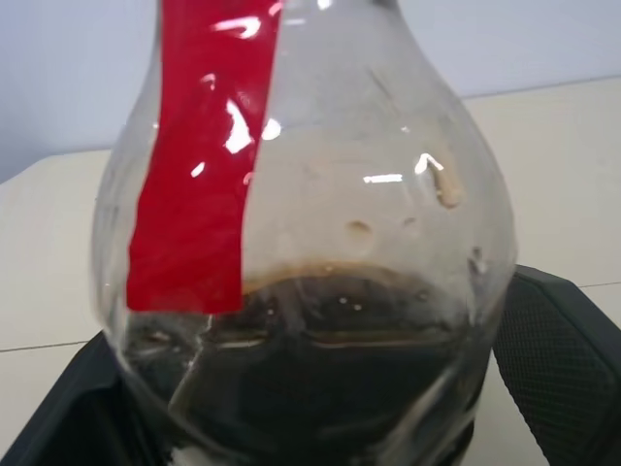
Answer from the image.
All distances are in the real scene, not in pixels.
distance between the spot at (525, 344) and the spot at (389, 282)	0.047 metres
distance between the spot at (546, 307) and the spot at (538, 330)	0.005 metres
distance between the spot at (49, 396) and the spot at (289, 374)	0.042 metres
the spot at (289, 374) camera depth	0.063 metres
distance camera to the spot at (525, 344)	0.075 metres
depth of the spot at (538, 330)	0.071 metres
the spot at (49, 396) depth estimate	0.065 metres
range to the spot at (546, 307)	0.069 metres
